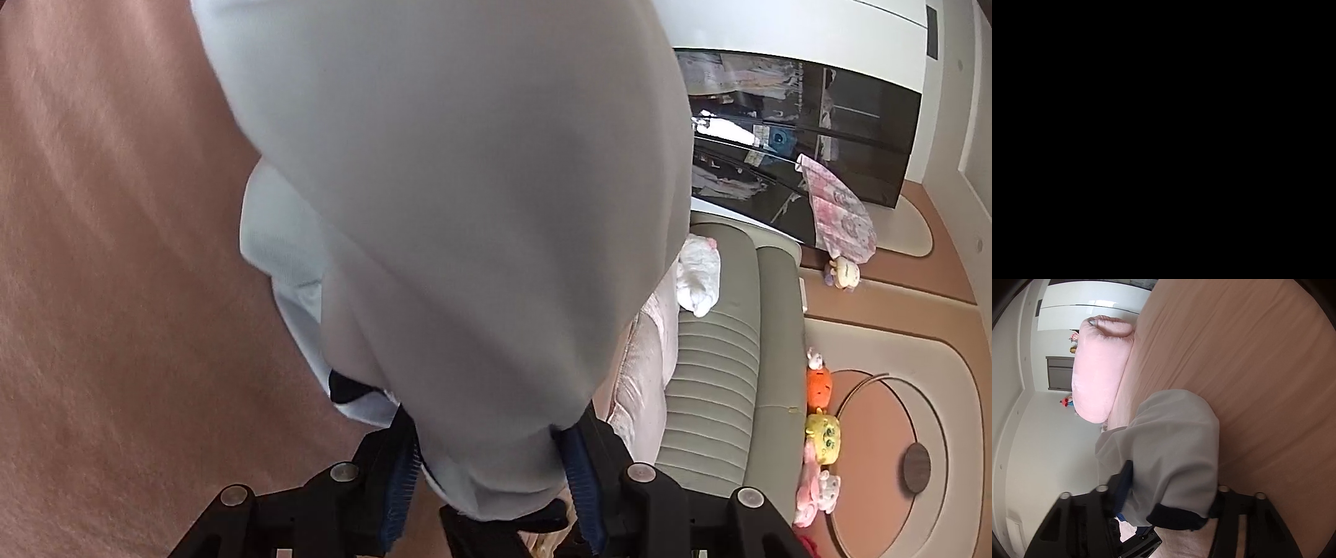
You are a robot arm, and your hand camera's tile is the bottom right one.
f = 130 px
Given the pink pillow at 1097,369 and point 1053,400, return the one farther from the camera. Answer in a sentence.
Point 1053,400, it's more distant.

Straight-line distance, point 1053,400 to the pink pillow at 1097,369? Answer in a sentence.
They're about 239.0 cm apart.

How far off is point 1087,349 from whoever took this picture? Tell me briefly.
53.4 cm from the camera.

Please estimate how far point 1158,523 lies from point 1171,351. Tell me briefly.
24.3 cm or so.

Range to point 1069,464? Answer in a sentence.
Point 1069,464 sits about 160.4 cm away.

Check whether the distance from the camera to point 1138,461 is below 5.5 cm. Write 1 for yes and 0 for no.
0

